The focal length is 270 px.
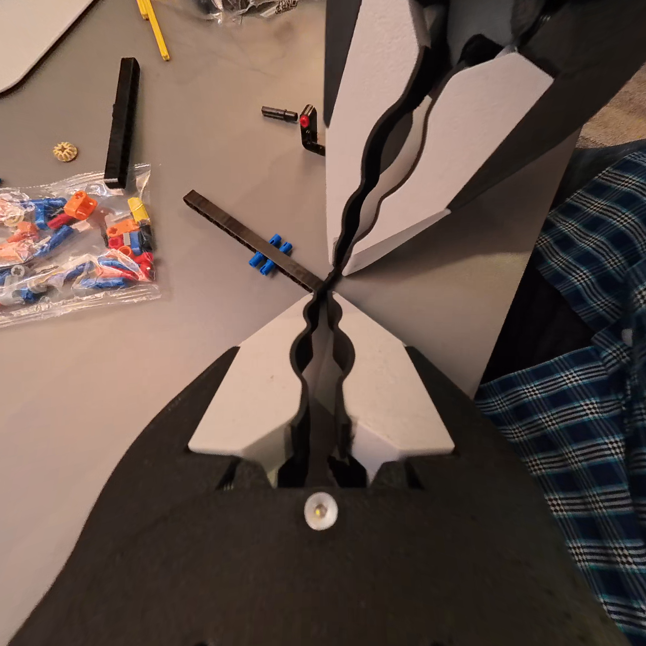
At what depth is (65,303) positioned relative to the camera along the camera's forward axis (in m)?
0.151

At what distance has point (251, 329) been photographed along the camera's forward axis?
150 mm

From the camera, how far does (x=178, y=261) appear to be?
0.158m

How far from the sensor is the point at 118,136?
0.539ft

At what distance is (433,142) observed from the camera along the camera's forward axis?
0.093 m

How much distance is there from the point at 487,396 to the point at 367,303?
120mm

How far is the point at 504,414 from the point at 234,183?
23.3 centimetres

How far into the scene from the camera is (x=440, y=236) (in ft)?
0.535

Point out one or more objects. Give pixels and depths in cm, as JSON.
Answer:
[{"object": "black beam", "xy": [244, 238], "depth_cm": 15.7}]

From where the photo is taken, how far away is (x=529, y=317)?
0.199 meters

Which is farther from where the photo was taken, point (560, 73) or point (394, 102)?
point (394, 102)

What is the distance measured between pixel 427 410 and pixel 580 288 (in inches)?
7.40

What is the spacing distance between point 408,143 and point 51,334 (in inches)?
9.49

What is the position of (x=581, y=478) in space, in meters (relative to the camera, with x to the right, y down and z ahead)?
(0.136, 0.081, 0.142)

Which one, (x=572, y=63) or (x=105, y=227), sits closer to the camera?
(x=572, y=63)

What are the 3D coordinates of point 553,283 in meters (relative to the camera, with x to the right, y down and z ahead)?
(0.166, -0.029, 0.195)

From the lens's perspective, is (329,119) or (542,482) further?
(542,482)

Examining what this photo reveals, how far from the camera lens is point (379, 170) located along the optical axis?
121 millimetres
